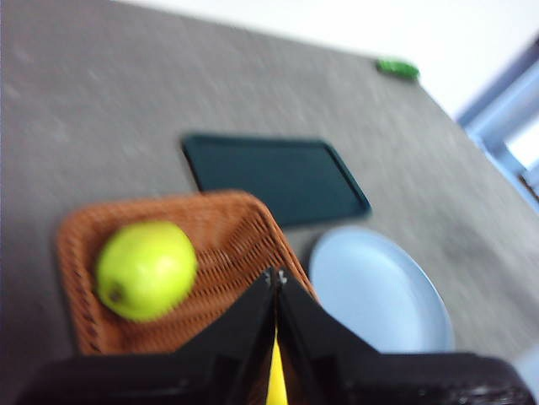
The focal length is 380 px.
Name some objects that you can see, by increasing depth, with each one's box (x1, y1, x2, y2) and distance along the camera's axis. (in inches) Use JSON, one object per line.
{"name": "green apple", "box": [96, 221, 197, 321], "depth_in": 11.0}
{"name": "brown tray", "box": [57, 192, 315, 354], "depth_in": 16.1}
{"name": "light blue plate", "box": [310, 226, 454, 353], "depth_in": 19.5}
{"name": "dark green tray", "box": [183, 133, 371, 226], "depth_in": 22.0}
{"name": "green cucumber", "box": [376, 59, 419, 79], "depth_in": 41.0}

